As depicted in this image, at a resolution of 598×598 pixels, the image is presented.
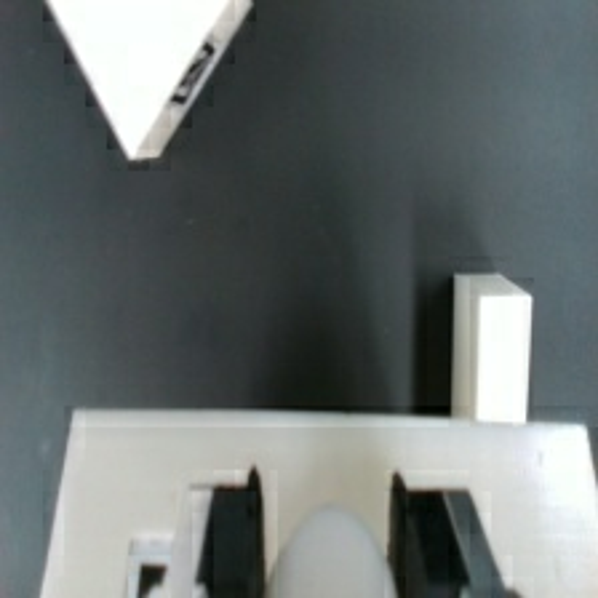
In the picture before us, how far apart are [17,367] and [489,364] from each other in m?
0.216

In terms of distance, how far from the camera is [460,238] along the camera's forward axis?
19.4cm

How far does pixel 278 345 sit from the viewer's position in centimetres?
20.1

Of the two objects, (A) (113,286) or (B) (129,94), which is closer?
(B) (129,94)

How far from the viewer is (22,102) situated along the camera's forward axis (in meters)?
0.191

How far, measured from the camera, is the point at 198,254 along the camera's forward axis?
197 mm

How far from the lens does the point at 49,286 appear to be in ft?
0.657

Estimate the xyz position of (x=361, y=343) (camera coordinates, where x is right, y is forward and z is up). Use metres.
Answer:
(0.028, 0.200, -0.013)

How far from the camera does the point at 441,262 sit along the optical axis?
0.642ft

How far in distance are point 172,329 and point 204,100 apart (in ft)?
0.205

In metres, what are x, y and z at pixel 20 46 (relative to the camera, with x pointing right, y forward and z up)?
(-0.126, 0.188, 0.062)

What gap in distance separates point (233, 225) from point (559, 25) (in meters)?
0.152

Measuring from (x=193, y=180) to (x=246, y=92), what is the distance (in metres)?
0.033

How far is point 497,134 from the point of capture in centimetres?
18.9

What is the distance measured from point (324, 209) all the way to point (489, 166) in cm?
7.5

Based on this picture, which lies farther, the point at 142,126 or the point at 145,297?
the point at 145,297

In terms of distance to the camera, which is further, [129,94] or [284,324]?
[284,324]

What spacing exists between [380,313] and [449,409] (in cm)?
4.3

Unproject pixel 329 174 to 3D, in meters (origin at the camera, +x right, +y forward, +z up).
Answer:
(0.012, 0.192, 0.031)

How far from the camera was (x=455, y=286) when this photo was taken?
196 mm

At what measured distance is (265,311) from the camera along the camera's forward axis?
199 mm
